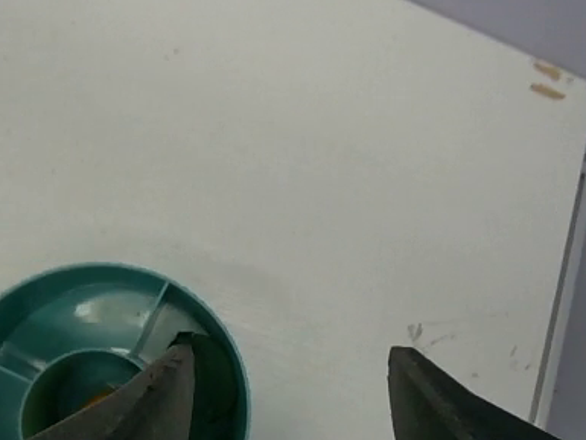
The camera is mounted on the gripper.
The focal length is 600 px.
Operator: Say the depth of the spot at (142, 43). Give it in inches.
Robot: About 16.9 in.
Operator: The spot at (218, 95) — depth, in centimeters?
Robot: About 43.1 cm.
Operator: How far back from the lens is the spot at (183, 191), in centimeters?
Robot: About 41.0 cm.
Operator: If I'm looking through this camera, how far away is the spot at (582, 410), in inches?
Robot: About 17.2 in.
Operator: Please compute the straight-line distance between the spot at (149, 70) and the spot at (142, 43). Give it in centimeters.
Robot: About 2.1 cm.
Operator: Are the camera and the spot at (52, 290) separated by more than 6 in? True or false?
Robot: True.
